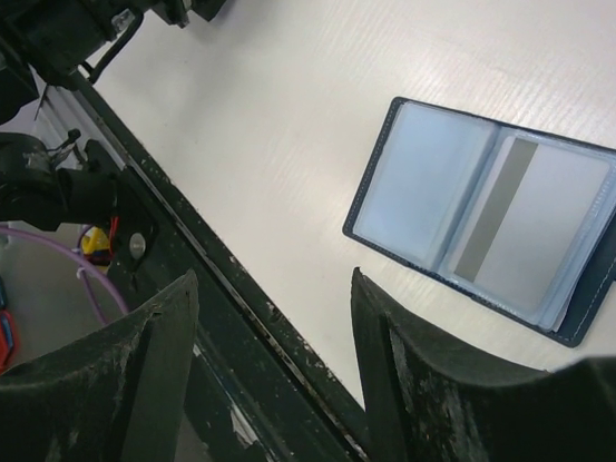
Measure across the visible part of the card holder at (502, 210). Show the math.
True span ≈ 10.0 cm
Edges: (455, 288), (533, 132)
Span in pixels = √((533 − 455)² + (288 − 132)²) = 174 px
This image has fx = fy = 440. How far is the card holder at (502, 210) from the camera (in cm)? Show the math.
Distance = focal length × true span / span in pixels = 440 × 10.0 / 174 = 25.3 cm
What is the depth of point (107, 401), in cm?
7.5
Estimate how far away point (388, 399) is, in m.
0.09
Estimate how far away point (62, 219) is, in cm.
46.6
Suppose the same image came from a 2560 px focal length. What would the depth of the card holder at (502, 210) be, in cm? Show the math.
Distance = focal length × true span / span in pixels = 2560 × 10.0 / 174 = 147.1 cm
